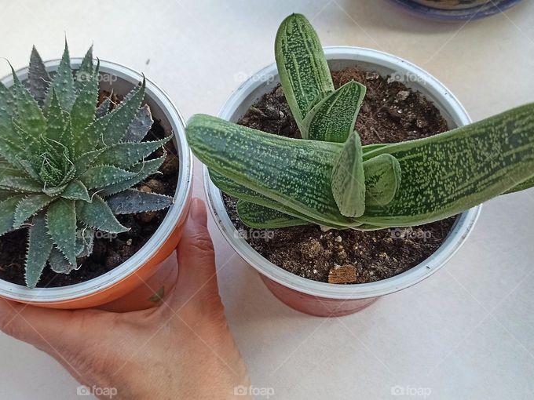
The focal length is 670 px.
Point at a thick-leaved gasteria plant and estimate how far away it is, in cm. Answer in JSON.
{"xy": [365, 171], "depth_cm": 23.7}
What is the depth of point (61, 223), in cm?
28.8
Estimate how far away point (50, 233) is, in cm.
28.8
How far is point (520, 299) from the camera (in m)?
0.386
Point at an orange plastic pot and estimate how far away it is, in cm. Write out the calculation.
Location: (126, 275)
Edge pixels: (9, 299), (185, 139)
Apparent size = sqrt((185 - 9)^2 + (299 - 139)^2) = 238 px
True size: about 11.3 cm
Depth = focal length * true size / apparent size = 670 * 11.3 / 238 = 31.8 cm
